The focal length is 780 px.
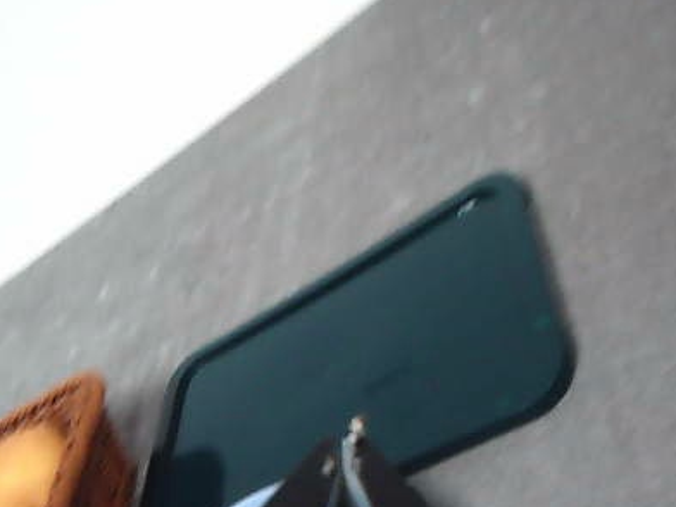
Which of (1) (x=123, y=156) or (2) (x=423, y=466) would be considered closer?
(2) (x=423, y=466)

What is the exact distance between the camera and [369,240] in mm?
476

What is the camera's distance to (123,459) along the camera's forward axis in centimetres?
46.3

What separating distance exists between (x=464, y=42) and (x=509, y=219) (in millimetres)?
220

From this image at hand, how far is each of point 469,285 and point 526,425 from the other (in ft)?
0.295

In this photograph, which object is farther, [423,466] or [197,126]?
[197,126]

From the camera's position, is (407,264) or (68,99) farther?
(68,99)

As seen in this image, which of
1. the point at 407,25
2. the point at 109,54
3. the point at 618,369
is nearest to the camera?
the point at 618,369

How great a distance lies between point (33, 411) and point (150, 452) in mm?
79

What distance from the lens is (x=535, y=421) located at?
1.018 feet

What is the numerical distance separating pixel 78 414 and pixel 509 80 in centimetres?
32.8

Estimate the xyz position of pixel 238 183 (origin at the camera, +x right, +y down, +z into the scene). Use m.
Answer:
(-0.086, -0.060, 0.680)

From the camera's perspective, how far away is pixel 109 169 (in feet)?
2.873

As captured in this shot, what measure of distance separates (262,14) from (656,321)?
1.838ft

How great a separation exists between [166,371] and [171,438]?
7.8cm

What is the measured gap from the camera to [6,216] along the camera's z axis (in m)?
0.918

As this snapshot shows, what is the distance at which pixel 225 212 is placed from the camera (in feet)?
2.159

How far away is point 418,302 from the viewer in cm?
40.0

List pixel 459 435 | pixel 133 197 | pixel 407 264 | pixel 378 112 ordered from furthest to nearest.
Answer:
pixel 133 197, pixel 378 112, pixel 407 264, pixel 459 435

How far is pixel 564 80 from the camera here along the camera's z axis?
0.453 meters

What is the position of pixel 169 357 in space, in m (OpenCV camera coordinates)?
(-0.120, 0.075, 0.554)

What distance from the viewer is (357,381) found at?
1.277ft

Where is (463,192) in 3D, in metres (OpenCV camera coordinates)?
(0.069, -0.034, 0.431)
